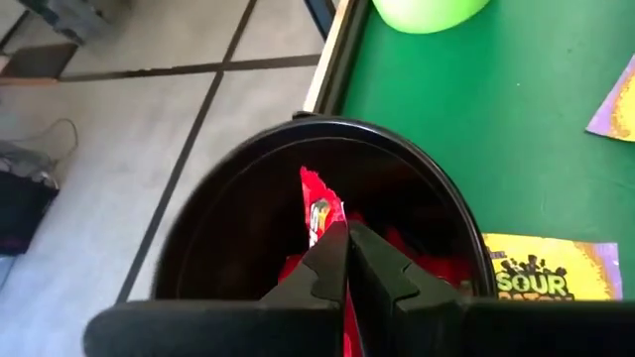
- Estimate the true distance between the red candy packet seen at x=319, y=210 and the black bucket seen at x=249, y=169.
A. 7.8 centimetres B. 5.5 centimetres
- B.
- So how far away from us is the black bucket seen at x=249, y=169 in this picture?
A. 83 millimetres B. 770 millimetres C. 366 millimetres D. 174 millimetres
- D.
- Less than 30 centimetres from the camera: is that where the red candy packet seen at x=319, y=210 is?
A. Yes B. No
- A.
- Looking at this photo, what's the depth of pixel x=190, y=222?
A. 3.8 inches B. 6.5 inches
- B.
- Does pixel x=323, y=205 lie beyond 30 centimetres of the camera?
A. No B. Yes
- A.
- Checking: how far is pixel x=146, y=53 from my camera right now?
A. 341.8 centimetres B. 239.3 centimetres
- B.
